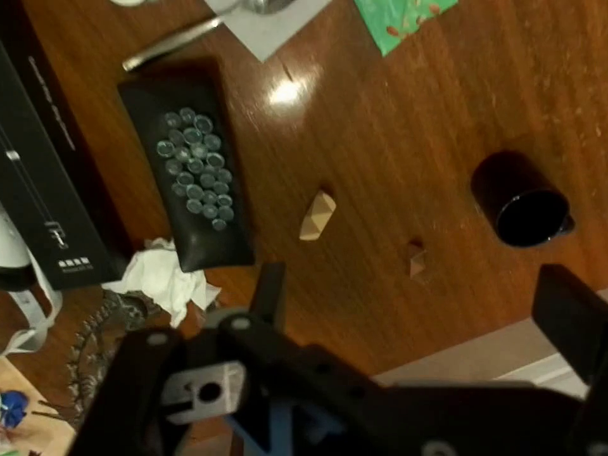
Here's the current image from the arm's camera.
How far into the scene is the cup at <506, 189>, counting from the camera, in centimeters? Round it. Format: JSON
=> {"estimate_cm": 51}
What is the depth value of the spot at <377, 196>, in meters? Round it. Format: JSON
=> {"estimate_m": 0.60}
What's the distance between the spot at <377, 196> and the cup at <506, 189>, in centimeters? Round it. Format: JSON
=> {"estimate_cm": 16}
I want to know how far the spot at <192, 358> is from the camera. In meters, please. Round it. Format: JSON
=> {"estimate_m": 0.11}
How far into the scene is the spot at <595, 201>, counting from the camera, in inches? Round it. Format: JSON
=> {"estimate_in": 24}
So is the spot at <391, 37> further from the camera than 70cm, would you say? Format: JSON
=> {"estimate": false}
